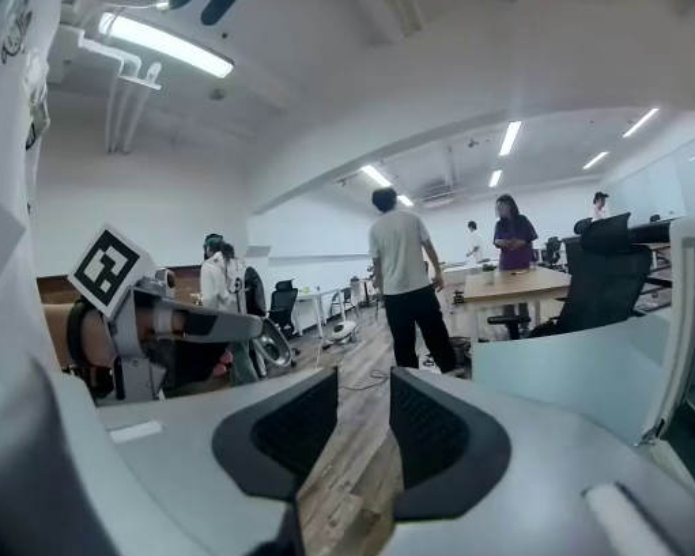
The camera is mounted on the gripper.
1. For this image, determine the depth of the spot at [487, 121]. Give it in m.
1.26
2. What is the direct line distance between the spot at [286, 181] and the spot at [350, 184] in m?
2.25
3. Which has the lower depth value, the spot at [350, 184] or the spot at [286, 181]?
spot at [286, 181]
